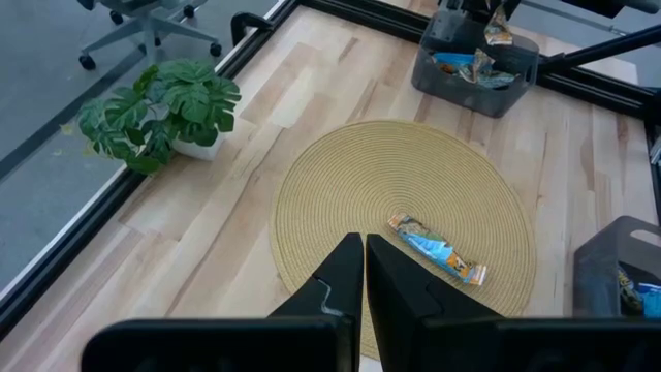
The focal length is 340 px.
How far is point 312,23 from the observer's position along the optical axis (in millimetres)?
679

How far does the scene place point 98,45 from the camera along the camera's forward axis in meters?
1.664

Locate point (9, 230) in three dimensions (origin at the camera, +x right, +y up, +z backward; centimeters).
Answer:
(-120.1, -15.5, -123.0)

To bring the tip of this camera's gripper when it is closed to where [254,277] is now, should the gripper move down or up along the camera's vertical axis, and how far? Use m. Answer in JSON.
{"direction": "down", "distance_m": 0.089}

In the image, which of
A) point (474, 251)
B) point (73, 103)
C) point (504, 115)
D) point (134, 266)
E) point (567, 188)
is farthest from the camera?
point (73, 103)

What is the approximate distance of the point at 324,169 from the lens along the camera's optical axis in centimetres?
49.6

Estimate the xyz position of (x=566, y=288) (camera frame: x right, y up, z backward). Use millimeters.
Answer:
(309, -132, -439)

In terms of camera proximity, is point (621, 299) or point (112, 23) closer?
point (621, 299)

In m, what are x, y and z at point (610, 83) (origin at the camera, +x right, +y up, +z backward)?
(0.538, 0.205, -0.642)

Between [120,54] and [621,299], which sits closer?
[621,299]

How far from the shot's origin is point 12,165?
53.88 inches

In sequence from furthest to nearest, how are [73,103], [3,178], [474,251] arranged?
[73,103] → [3,178] → [474,251]

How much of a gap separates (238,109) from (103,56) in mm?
1685

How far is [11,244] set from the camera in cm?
120.6

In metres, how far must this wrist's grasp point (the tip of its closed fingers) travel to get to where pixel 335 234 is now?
0.339

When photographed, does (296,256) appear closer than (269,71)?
Yes

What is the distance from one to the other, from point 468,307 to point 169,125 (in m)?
0.409

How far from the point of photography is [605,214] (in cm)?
50.7

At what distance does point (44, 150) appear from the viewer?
141.8 cm

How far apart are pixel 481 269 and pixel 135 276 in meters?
0.424

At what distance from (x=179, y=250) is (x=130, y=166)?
0.119m

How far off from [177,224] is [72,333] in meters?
0.154

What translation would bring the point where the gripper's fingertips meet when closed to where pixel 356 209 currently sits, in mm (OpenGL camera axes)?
(22, -9, -359)

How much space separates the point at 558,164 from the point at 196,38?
1783mm

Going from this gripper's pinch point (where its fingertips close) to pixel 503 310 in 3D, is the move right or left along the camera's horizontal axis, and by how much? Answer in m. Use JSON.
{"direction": "right", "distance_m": 0.202}

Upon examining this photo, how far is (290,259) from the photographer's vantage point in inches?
16.64

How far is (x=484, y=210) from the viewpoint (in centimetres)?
48.8
